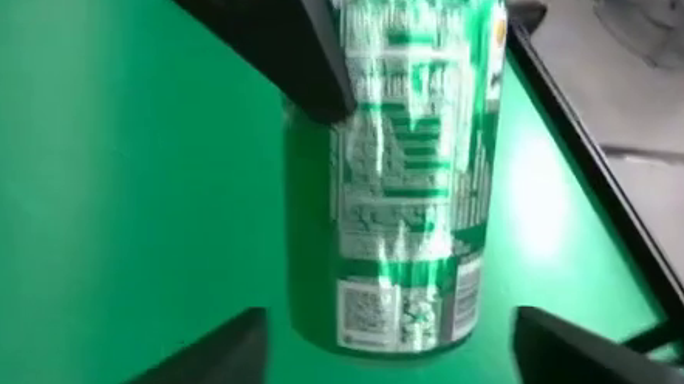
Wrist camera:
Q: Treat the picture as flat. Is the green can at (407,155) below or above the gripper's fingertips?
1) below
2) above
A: 2) above
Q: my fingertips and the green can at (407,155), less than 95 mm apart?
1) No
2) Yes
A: 2) Yes
